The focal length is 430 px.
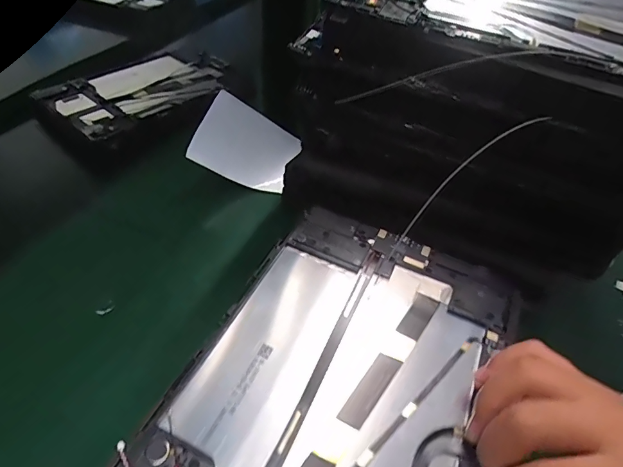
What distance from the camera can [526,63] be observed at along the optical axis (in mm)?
233

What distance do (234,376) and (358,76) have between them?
196 mm

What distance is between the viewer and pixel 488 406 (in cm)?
19.2

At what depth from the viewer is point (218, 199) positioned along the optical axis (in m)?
0.415

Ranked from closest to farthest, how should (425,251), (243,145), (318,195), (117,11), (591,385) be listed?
(591,385) < (425,251) < (318,195) < (243,145) < (117,11)

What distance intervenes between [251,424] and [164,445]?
0.039 meters

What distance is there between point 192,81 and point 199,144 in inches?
8.32

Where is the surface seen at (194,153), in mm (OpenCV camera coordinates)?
(-111, -76, 405)

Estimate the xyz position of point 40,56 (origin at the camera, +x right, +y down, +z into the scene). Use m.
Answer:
(-0.836, -0.547, 1.313)

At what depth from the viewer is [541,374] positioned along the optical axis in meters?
0.185

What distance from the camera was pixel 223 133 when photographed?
16.15 inches

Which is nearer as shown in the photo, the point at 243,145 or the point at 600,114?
the point at 600,114

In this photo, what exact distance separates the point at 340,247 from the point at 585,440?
161 mm

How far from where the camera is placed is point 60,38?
1321 millimetres

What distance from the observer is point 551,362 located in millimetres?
194

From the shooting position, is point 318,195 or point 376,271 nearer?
point 376,271

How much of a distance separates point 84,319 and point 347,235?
0.218 m

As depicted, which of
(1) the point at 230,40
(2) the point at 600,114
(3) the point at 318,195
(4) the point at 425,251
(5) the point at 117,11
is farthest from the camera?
(5) the point at 117,11

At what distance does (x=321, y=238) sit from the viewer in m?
0.284

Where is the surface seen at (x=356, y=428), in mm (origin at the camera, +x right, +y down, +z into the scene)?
(22, 93, 203)

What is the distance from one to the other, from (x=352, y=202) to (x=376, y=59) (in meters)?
0.107

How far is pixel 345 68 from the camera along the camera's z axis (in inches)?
10.80
